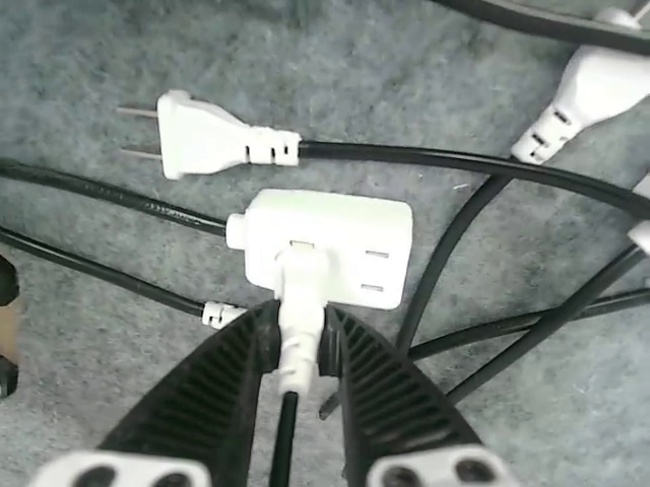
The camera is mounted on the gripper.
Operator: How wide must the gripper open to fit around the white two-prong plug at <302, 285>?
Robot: That'd be about 12 millimeters.
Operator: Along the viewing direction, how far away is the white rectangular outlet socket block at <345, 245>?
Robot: 140 millimeters.
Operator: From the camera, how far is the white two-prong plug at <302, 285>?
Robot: The white two-prong plug at <302, 285> sits about 129 millimeters away.
